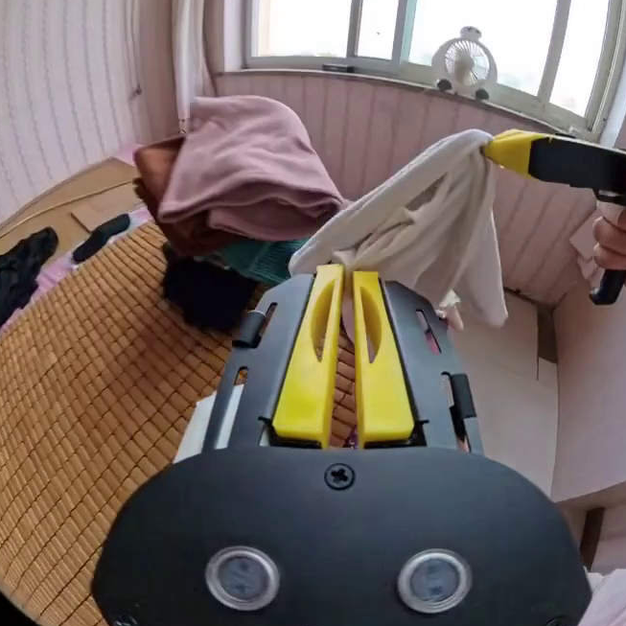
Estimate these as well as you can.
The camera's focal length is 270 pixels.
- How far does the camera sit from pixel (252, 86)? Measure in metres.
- It's 1.351 metres away.
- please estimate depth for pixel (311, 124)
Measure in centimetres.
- Estimated at 134.3 centimetres.
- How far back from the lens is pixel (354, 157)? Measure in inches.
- Around 53.5 inches.
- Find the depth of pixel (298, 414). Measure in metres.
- Approximately 0.070 metres.
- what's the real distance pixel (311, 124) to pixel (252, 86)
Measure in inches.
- Straight line: 21.2 inches.
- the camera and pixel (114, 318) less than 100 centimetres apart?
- Yes.
